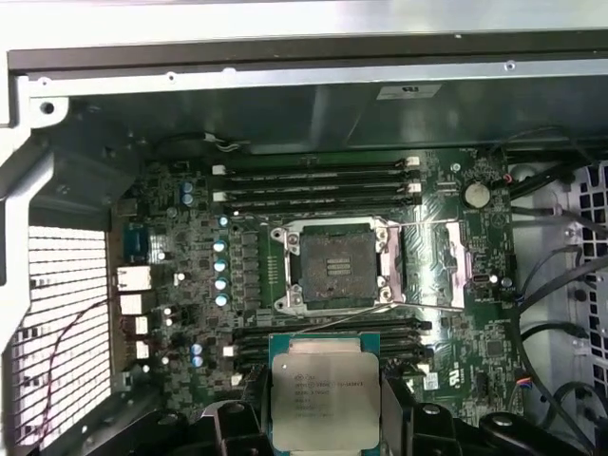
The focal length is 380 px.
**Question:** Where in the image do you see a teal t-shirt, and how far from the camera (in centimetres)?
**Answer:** I don't see the teal t-shirt anywhere in the frame.

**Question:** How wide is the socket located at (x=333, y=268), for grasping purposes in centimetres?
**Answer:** Measured across, the socket located at (x=333, y=268) comes to 8.8 centimetres.

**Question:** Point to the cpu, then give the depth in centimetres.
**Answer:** (x=325, y=400), 14.9 centimetres

